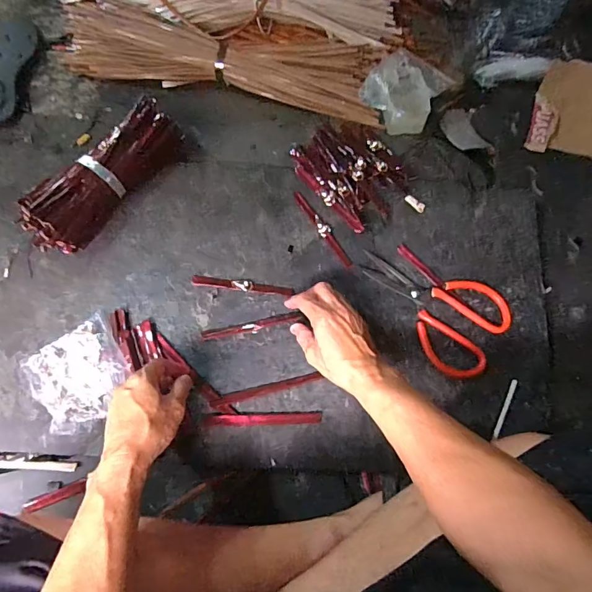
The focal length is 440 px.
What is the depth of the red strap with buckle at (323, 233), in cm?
64.3
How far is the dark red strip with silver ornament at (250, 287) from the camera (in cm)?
60.9
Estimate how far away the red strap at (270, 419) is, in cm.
55.8
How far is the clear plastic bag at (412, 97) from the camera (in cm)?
73.5
